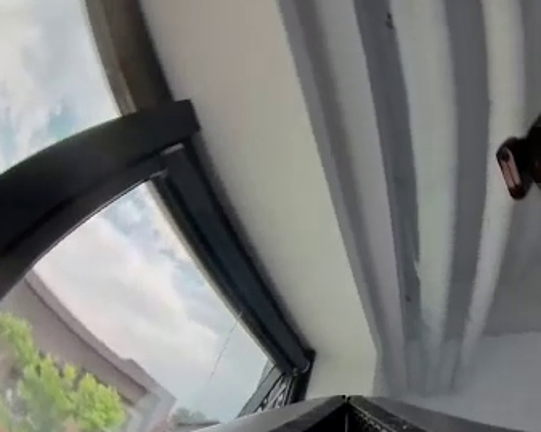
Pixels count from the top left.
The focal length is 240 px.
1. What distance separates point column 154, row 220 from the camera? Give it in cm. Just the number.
62.3
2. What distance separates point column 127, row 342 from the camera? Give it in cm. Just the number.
55.4
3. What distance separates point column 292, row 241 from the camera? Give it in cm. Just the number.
65.1
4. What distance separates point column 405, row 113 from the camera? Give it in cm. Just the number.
59.1
